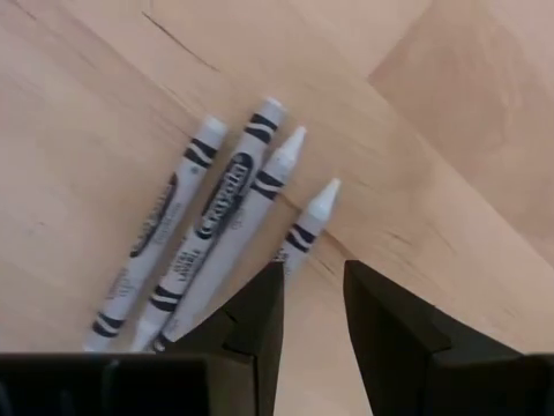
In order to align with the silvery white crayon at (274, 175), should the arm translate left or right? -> Left.
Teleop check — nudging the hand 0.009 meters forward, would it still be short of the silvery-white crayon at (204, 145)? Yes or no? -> Yes.
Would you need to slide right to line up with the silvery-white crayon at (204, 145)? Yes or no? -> No.
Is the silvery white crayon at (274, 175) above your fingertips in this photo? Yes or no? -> Yes.
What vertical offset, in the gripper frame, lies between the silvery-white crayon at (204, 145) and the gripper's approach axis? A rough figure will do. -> 0.03 meters up.
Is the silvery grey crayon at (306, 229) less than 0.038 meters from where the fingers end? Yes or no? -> Yes.
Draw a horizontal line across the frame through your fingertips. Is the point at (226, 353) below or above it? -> Below.
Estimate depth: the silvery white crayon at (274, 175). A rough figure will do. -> 0.12 meters.
